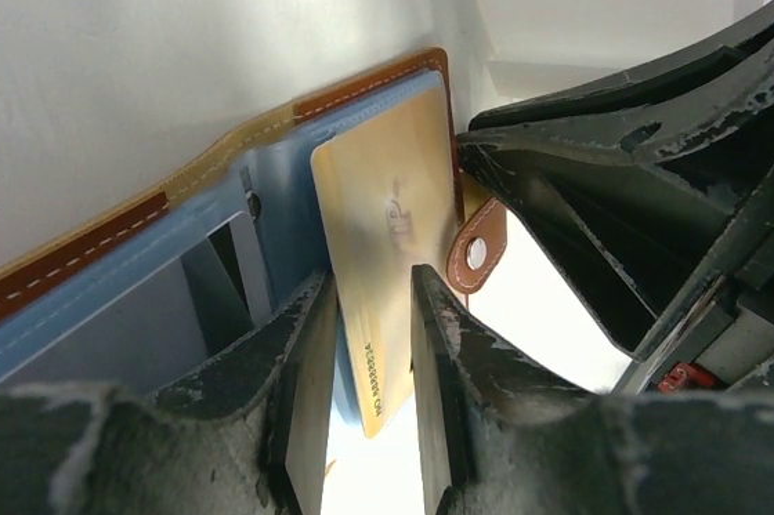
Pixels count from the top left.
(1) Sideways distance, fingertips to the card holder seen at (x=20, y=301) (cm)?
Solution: Left by 6 cm
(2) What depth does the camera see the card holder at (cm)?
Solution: 9 cm
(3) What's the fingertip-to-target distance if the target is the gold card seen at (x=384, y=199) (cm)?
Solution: 2 cm
